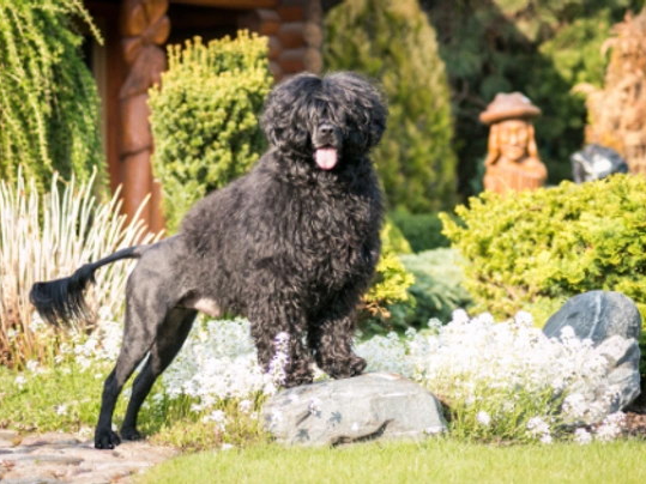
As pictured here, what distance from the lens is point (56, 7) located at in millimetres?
15797

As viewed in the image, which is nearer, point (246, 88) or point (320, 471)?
point (320, 471)

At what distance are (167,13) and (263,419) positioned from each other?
46.9 ft

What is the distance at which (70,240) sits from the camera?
15.0 metres

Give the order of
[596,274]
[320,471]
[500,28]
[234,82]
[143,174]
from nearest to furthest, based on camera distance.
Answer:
[320,471]
[596,274]
[234,82]
[143,174]
[500,28]

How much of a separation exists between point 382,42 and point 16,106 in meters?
13.5

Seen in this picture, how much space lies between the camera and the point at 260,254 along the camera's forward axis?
32.6 ft

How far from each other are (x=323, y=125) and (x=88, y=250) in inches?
238

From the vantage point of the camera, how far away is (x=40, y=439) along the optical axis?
11.5 metres

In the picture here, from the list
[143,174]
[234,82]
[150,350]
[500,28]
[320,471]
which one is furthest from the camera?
[500,28]

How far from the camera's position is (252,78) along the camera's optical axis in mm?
17940

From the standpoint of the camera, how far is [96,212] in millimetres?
15554

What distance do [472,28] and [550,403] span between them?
30122mm

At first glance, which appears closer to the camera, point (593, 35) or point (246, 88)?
point (246, 88)

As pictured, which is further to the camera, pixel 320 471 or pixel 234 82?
pixel 234 82

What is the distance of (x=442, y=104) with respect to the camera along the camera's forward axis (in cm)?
3042

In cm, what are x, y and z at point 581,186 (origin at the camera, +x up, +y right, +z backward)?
(47, 216, -1630)

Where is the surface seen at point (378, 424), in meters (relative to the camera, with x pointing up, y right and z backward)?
(-0.94, 0.28, -10.08)

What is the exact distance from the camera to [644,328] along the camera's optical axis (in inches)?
523

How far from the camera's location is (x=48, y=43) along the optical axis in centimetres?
1624

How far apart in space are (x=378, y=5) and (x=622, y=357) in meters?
17.6

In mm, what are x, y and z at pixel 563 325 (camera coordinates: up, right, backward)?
(-544, 1573, -12752)

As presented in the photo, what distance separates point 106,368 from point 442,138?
17209 mm
